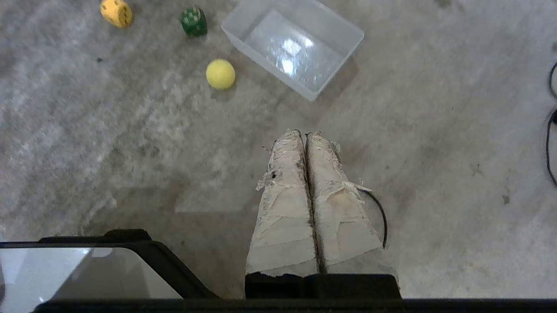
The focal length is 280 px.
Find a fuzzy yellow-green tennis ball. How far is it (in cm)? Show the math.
Location: (221, 73)
Edge pixels: (220, 58), (220, 89)
Apparent size = 89 - 58 = 31 px
Physical size ≈ 6.6 cm
Depth = focal length * physical size / apparent size = 280 * 6.6 / 31 = 59.6 cm
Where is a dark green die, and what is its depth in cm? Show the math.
Location: (194, 22)
Edge pixels: (182, 25), (205, 19)
Apparent size = sqrt((205 - 182)^2 + (25 - 19)^2) = 24 px
Physical size ≈ 5.5 cm
Depth = focal length * physical size / apparent size = 280 * 5.5 / 24 = 64.2 cm
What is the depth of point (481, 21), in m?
0.676
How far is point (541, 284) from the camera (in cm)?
57.1
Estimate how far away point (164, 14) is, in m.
0.708
